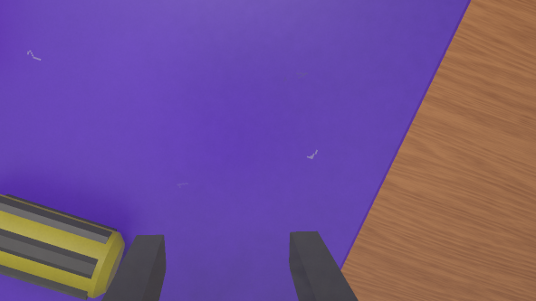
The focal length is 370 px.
1. Is the screwdriver within 50 millimetres of the gripper's line of approach?
a: No b: Yes
a
2. Is the spot at pixel (x=324, y=185) within 20 millimetres of the gripper's line of approach?
a: Yes b: No
b
3. Is the spot at pixel (x=324, y=212) within 20 millimetres of the gripper's line of approach?
a: No b: Yes
a
